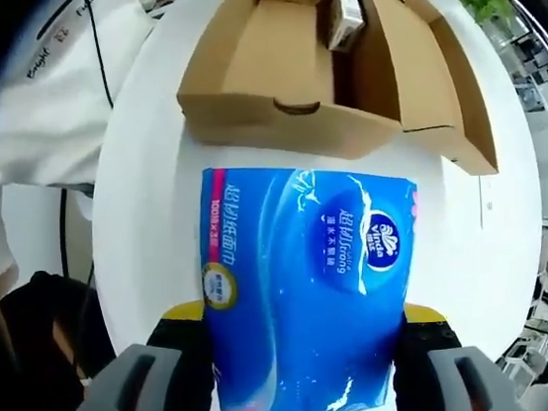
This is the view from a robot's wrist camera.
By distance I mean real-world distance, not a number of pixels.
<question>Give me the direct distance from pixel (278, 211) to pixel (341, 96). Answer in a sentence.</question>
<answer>Taking depth into account, pixel (278, 211) and pixel (341, 96) are 20.7 centimetres apart.</answer>
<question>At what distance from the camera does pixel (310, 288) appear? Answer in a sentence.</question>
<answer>Pixel (310, 288) sits 6.1 centimetres from the camera.</answer>
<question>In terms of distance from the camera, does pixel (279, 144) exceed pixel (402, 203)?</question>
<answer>Yes</answer>
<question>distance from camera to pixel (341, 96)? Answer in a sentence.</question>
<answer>From the lens, pixel (341, 96) is about 21.0 centimetres away.</answer>
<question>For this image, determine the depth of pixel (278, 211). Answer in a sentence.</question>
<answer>Judging by eye, pixel (278, 211) is 6.8 centimetres from the camera.</answer>
